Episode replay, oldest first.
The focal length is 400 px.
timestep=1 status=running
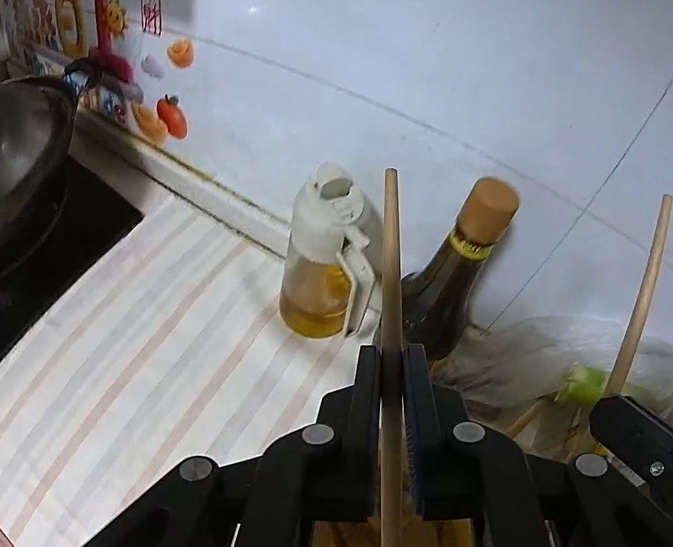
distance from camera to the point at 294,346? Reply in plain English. The depth of the point at 294,346 is 41.1 cm.
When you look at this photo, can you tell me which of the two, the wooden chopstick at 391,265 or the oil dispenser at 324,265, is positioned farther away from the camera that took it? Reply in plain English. When the wooden chopstick at 391,265 and the oil dispenser at 324,265 are compared by camera distance, the farther is the oil dispenser.
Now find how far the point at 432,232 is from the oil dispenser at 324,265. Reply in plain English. As the crow flies, the oil dispenser at 324,265 to the point at 432,232 is 10.2 cm.
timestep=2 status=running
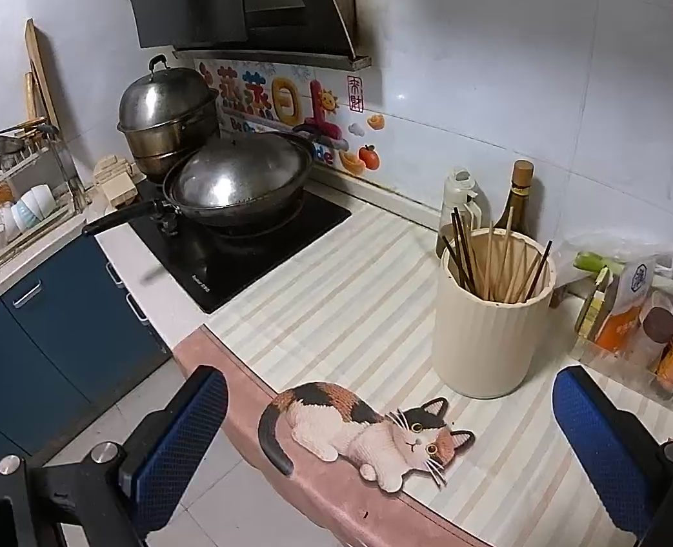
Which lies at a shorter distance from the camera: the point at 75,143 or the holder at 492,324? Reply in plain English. Between the point at 75,143 and the holder at 492,324, the lens is nearest to the holder at 492,324.
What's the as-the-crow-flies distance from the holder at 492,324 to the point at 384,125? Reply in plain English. The real-world distance between the holder at 492,324 and the point at 384,125 is approximately 51.4 cm.
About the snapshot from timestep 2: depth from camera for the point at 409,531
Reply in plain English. The distance between the lens and the point at 409,531 is 41.0 cm.
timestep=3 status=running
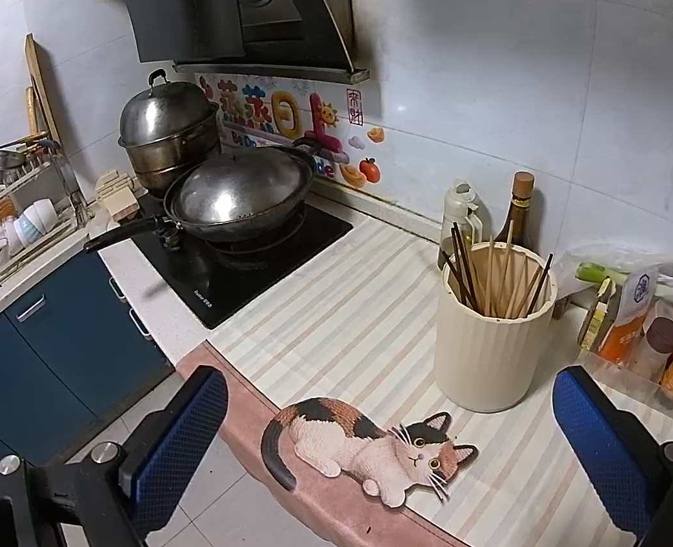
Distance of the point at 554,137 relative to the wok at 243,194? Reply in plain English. The Euclidean distance from the wok at 243,194 to the point at 554,137 measures 57.7 cm.
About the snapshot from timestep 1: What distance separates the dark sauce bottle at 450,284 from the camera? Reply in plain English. The dark sauce bottle at 450,284 sits 29.3 cm from the camera.
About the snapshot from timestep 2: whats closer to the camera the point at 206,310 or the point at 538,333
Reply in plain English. Of the point at 206,310 and the point at 538,333, nearest the camera position is the point at 538,333.
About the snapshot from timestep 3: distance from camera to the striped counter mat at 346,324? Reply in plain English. The camera sees the striped counter mat at 346,324 at a depth of 69.3 cm.
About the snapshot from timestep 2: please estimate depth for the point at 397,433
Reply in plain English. The estimated depth of the point at 397,433 from the camera is 51.4 cm.
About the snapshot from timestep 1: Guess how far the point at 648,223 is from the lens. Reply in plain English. Looking through the camera, the point at 648,223 is about 22.1 cm away.
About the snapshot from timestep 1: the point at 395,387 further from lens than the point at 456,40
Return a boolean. false
